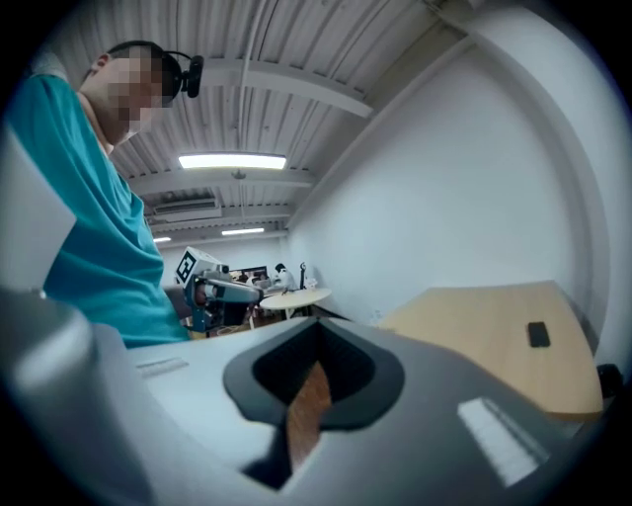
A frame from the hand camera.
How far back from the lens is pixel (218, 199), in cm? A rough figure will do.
299 centimeters
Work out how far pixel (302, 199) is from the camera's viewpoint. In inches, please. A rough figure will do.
130 inches
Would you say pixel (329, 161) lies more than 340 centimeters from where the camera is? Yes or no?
no
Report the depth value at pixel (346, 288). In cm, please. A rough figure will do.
232 centimeters
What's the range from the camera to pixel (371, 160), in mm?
1538 millimeters
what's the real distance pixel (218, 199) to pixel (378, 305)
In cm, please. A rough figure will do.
378 centimeters
